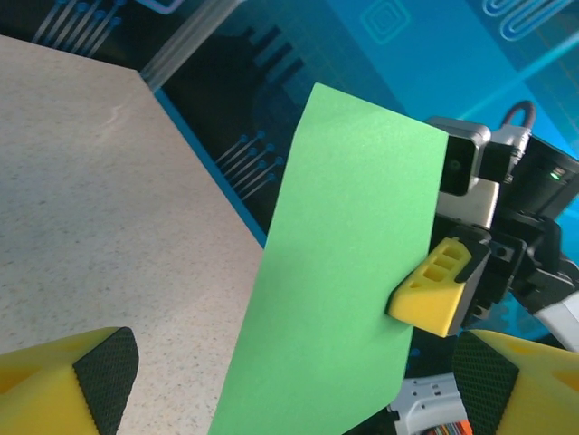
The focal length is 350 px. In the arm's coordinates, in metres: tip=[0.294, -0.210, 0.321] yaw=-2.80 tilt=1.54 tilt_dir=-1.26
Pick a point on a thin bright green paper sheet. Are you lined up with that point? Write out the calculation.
Thin bright green paper sheet: at (318, 362)
Spot straight below the gripper: below the image
Gap right in the image ≈ 0.052 m
Gap up in the image ≈ 0.043 m
Image right, in the arm's axes = (cos(yaw), sin(yaw)) = (cos(-2.80), sin(-2.80)) = (-0.942, -0.335)
Image up, in the arm's axes = (-sin(yaw), cos(yaw)) = (0.335, -0.942)
Move = gap right * image right + gap up * image up = 0.052 * (-0.942, -0.335) + 0.043 * (0.335, -0.942) = (-0.035, -0.058) m
Target = tip + move = (0.294, -0.210) + (-0.035, -0.058) = (0.259, -0.268) m
Distance to move = sqrt((-0.035)^2 + (-0.058)^2) = 0.068 m
Lined up (within 0.02 m)? 0.068 >= 0.02, so no
